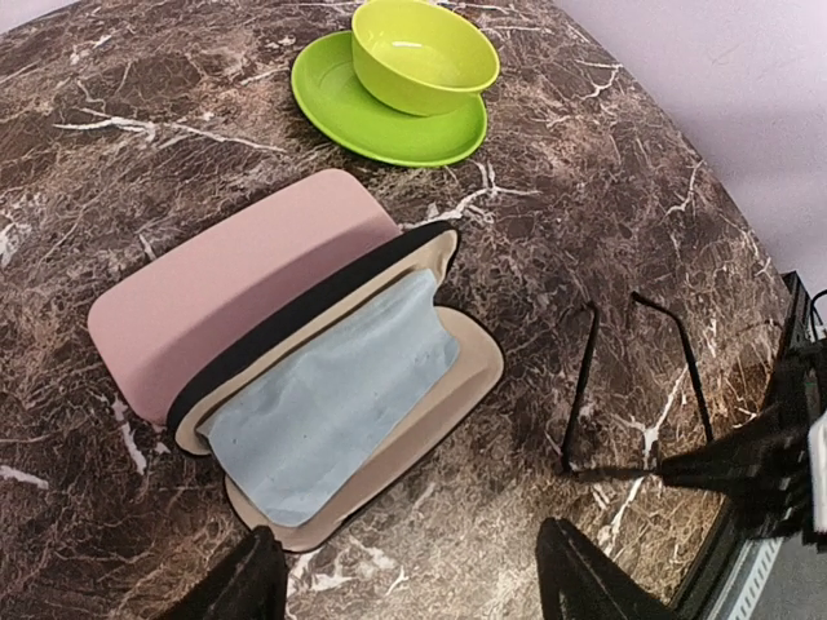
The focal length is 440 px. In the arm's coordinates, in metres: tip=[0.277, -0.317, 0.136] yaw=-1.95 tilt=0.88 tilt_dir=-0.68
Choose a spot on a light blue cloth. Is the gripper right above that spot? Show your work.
Light blue cloth: at (303, 426)
Going straight down, the gripper lands at: (335, 521)
Offset right in the picture ≈ -0.014 m
Offset up in the picture ≈ 0.043 m
Picture right, in the arm's axes = (cos(yaw), sin(yaw)) = (cos(-1.95), sin(-1.95)) = (-0.370, -0.929)
Picture up, in the arm's axes = (-sin(yaw), cos(yaw)) = (0.929, -0.370)
Move = offset right * picture right + offset up * picture up = -0.014 * (-0.370, -0.929) + 0.043 * (0.929, -0.370) = (0.045, -0.003) m
New position = tip + move = (0.277, -0.317) + (0.045, -0.003) = (0.322, -0.320) m
Distance to move = sqrt(0.045^2 + (-0.003)^2) = 0.045 m
Lined up (within 0.02 m)? 0.045 >= 0.02, so no
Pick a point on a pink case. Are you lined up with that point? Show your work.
Pink case: at (178, 310)
Going straight down, the gripper lands at: (335, 521)
Offset right in the picture ≈ -0.077 m
Offset up in the picture ≈ 0.087 m
Picture right, in the arm's axes = (cos(yaw), sin(yaw)) = (cos(-1.95), sin(-1.95)) = (-0.370, -0.929)
Picture up, in the arm's axes = (-sin(yaw), cos(yaw)) = (0.929, -0.370)
Move = offset right * picture right + offset up * picture up = -0.077 * (-0.370, -0.929) + 0.087 * (0.929, -0.370) = (0.109, 0.039) m
New position = tip + move = (0.277, -0.317) + (0.109, 0.039) = (0.386, -0.278) m
Distance to move = sqrt(0.109^2 + 0.039^2) = 0.116 m
Lined up (within 0.02 m)? 0.116 >= 0.02, so no
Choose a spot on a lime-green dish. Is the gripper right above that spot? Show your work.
Lime-green dish: at (337, 103)
Going straight down, the gripper lands at: (335, 521)
Offset right in the picture ≈ -0.010 m
Offset up in the picture ≈ 0.264 m
Picture right, in the arm's axes = (cos(yaw), sin(yaw)) = (cos(-1.95), sin(-1.95)) = (-0.370, -0.929)
Picture up, in the arm's axes = (-sin(yaw), cos(yaw)) = (0.929, -0.370)
Move = offset right * picture right + offset up * picture up = -0.010 * (-0.370, -0.929) + 0.264 * (0.929, -0.370) = (0.249, -0.088) m
New position = tip + move = (0.277, -0.317) + (0.249, -0.088) = (0.526, -0.405) m
Distance to move = sqrt(0.249^2 + (-0.088)^2) = 0.264 m
Lined up (within 0.02 m)? 0.264 >= 0.02, so no
